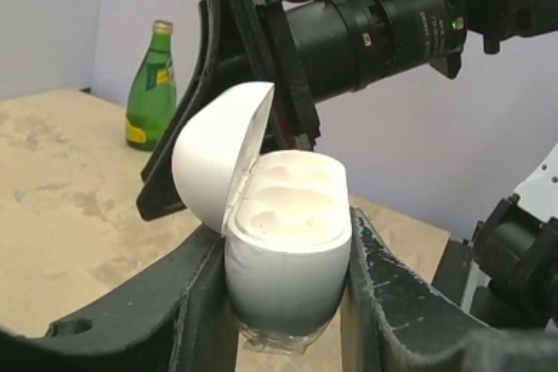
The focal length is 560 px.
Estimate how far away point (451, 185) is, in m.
0.824
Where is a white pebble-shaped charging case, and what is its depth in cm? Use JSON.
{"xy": [276, 205], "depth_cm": 11.2}
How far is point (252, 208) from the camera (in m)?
0.111
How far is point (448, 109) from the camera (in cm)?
80.3
